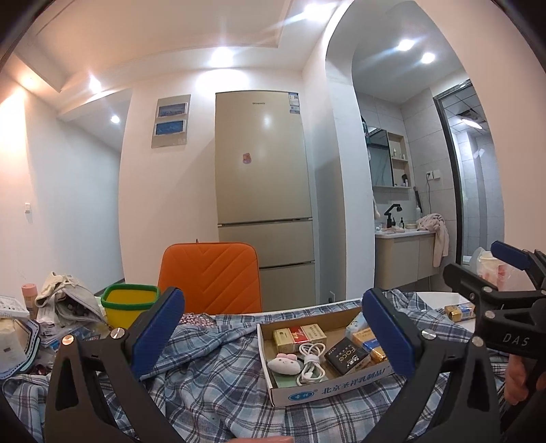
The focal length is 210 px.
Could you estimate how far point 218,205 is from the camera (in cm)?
107.8

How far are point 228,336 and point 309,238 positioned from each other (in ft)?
2.82

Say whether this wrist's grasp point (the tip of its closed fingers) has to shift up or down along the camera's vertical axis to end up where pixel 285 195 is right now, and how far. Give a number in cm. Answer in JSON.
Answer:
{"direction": "up", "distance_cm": 21.0}

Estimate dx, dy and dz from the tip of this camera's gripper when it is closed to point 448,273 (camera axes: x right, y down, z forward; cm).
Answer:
(13.9, 0.1, -1.3)

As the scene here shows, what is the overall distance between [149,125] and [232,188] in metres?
1.16

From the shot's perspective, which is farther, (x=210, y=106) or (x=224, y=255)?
(x=210, y=106)

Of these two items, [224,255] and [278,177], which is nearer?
[224,255]

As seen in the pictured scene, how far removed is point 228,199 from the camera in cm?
108.5

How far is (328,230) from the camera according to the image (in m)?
1.52

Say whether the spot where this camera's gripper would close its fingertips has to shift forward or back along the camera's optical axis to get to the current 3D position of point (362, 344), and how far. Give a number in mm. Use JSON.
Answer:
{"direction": "forward", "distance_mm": 139}

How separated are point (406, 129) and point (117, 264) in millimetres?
4679

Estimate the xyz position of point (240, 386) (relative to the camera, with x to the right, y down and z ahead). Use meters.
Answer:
(-0.044, 0.228, 0.236)

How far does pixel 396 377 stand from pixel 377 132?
2.15 metres

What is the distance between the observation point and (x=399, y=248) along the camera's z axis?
1.33 m

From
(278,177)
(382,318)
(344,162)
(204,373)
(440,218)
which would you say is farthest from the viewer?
(440,218)

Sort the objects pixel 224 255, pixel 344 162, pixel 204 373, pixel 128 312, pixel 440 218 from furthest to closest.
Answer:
pixel 440 218 → pixel 344 162 → pixel 224 255 → pixel 128 312 → pixel 204 373

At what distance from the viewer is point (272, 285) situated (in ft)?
3.70

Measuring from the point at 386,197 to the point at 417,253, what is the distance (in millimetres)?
660

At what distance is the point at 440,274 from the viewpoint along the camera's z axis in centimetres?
152.6

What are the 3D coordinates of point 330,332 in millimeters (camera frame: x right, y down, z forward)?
(119, 213, 376)

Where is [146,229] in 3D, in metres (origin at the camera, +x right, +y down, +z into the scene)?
(-1.008, 0.013, 1.477)

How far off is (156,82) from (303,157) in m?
1.66

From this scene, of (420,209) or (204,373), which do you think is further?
(420,209)

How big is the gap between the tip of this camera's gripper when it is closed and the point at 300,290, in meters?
1.08

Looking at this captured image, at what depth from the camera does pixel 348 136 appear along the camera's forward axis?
4.203 ft

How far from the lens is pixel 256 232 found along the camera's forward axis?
1.11m

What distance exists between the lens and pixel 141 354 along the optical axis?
0.06 meters
